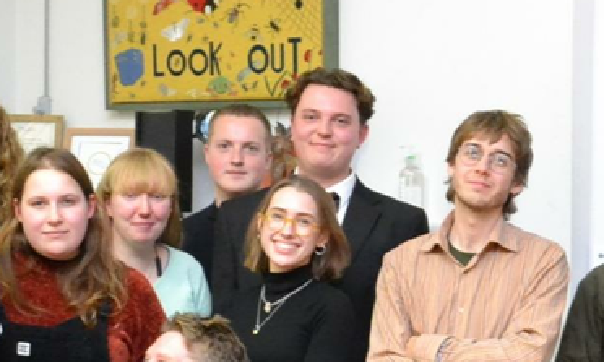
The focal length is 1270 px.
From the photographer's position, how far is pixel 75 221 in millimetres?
2794

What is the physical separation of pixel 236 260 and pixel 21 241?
62 cm

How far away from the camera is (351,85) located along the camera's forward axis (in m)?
3.43

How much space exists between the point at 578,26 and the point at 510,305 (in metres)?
1.50

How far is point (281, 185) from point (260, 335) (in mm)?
351

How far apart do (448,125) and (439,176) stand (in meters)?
0.18

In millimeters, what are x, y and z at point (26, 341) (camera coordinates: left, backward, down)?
(586, -2746, 344)

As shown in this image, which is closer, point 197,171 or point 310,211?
point 310,211

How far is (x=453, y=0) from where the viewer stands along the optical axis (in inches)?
172

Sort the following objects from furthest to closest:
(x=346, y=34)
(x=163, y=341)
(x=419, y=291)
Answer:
1. (x=346, y=34)
2. (x=419, y=291)
3. (x=163, y=341)

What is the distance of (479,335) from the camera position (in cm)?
290

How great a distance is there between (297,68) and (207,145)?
2.14ft

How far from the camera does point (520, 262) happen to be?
116 inches

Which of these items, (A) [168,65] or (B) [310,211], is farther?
(A) [168,65]

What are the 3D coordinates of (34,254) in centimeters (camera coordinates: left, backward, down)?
(59, -284, 16)

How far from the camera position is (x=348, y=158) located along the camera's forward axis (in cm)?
337

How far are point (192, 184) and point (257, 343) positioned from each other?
2041 millimetres

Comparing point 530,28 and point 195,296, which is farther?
point 530,28

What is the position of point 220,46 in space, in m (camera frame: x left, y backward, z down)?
(0.31, -4.84, -0.51)

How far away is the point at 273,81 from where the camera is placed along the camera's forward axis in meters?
4.70

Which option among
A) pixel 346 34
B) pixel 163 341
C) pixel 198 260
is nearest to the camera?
pixel 163 341

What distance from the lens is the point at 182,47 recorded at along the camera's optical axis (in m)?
4.93

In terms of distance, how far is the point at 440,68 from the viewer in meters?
4.39
